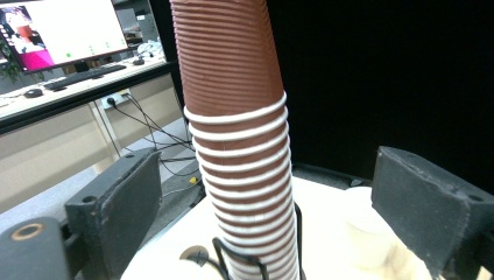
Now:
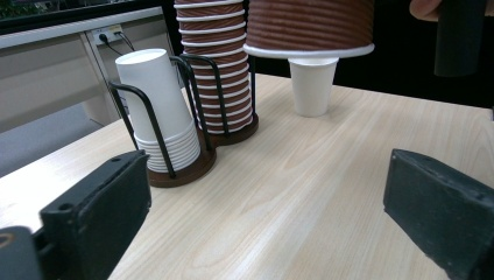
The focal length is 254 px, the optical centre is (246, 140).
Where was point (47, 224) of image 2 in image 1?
on the gripper
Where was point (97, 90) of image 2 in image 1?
[105, 152]
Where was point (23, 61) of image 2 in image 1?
[32, 135]
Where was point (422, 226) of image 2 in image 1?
on the gripper
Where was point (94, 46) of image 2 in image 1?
[102, 110]
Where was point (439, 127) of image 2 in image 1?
out of view
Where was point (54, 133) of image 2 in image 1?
[62, 193]
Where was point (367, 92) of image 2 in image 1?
hidden
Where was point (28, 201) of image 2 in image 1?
out of view
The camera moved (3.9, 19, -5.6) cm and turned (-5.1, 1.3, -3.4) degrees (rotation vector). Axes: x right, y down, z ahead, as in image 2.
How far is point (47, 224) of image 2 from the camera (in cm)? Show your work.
In image 1: it moves with the camera, so can't triangulate
Estimated depth: about 5.5 cm
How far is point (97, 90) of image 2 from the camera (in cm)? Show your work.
In image 1: (105, 152)
Lens distortion: small
Corrected for the turn = (105, 152) rotated by (5.1, -1.3, 3.4) degrees = (97, 121)
Disparity in y = 121 - 90 = 31 px
Pixels from centre = 121 - 140 = -19 px
Depth = (focal length * move down - pixels from centre * move ahead) / disparity = (254 * 19 - (-19) * (-5.6)) / 31 = (4826 - 106.4) / 31 = 4719.6 / 31 = 152.2 cm
